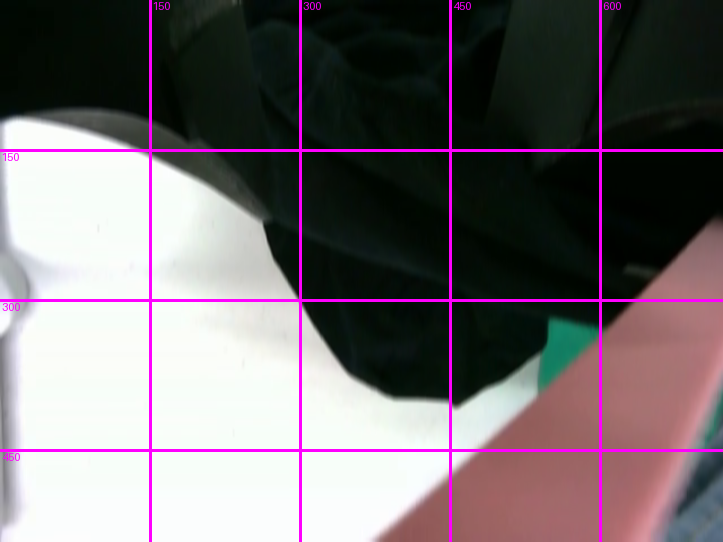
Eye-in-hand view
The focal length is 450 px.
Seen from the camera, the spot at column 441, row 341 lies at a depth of 39 centimeters.
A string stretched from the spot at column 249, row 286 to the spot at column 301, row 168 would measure 19 centimeters.
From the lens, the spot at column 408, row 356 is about 38 centimeters away.
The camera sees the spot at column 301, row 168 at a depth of 16 centimeters.
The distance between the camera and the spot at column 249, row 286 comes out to 33 centimeters.
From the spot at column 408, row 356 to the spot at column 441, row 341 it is 3 centimeters.
